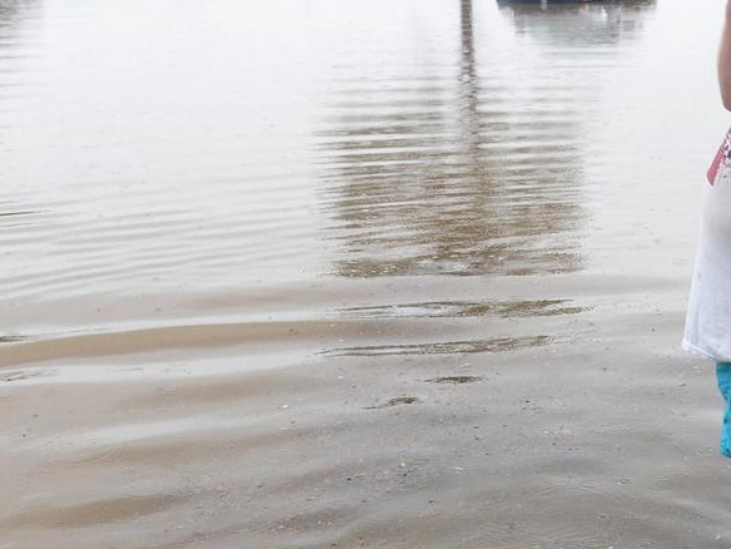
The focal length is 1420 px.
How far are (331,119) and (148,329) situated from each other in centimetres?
597

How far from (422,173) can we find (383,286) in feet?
9.11

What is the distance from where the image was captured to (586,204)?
26.7 feet

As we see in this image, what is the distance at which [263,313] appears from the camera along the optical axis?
20.5 feet

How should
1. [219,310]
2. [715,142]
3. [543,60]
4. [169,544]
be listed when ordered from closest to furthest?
[169,544] → [219,310] → [715,142] → [543,60]

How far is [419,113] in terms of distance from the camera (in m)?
12.0

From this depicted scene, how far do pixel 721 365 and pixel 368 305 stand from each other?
332 centimetres

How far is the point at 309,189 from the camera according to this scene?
29.2ft

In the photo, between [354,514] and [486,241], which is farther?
[486,241]

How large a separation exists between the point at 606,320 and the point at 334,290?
1.32 m

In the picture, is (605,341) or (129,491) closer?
(129,491)

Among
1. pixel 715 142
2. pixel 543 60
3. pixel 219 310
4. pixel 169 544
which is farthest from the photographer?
pixel 543 60

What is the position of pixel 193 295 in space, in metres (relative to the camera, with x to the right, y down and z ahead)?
(-0.78, 0.09, 6.57)

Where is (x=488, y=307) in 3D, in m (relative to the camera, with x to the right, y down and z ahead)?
(0.54, 0.15, 6.18)

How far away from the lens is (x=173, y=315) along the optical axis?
6.28m

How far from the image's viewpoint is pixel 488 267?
269 inches

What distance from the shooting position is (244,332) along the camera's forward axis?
6.01 meters

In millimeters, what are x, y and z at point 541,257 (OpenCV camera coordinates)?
(871, -83, 6986)

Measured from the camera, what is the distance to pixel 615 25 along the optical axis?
63.3 ft

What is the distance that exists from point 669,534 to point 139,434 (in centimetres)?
189

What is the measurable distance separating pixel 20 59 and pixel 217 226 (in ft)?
31.6

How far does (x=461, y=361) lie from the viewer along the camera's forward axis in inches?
217
